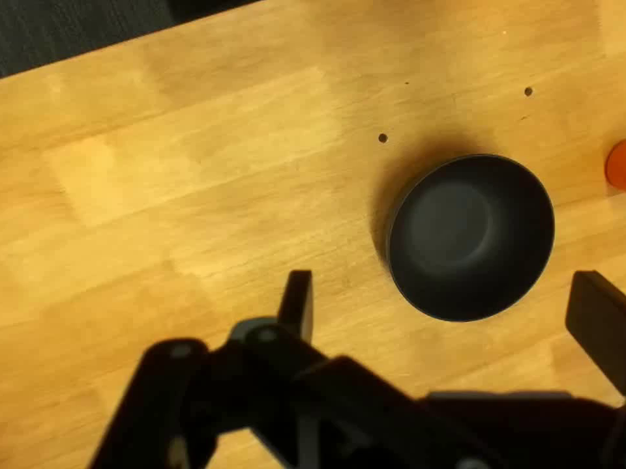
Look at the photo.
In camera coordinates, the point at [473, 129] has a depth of 49 cm.
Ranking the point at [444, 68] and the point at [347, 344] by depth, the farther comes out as the point at [347, 344].
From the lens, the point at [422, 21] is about 46 cm away.
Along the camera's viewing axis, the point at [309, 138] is 48 cm out.
